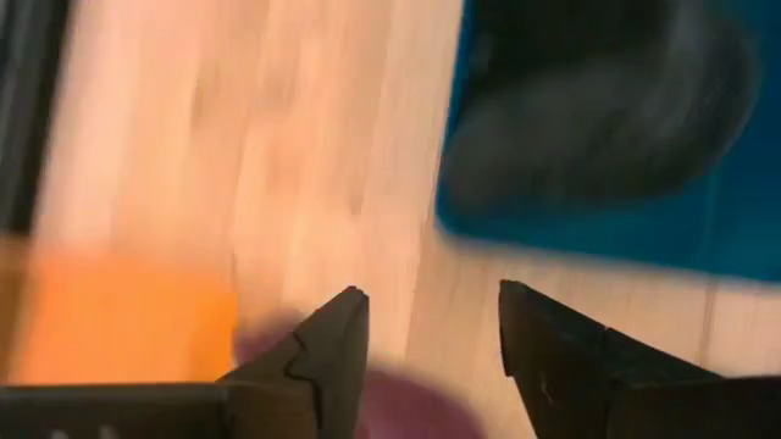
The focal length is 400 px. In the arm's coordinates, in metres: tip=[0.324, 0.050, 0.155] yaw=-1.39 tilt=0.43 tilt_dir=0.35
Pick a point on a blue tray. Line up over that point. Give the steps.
Blue tray: pixel (703, 229)
Going straight down, the gripper lands at: (428, 270)
Error right in the image ≈ 0.175 m
Error up in the image ≈ 0.025 m
Image right, in the arm's axes = (cos(yaw), sin(yaw)) = (cos(-1.39), sin(-1.39)) = (0.180, -0.984)
Image up, in the arm's axes = (-sin(yaw), cos(yaw)) = (0.984, 0.180)
Move = error right × image right + error up × image up = 0.175 × (0.180, -0.984) + 0.025 × (0.984, 0.180) = (0.056, -0.168) m
Target = tip + move = (0.324, 0.050) + (0.056, -0.168) = (0.380, -0.118) m
Distance to move = √(0.056² + (-0.168)²) = 0.177 m
Lined up to begin with (within 0.02 m)? 0.177 ≥ 0.02, so no
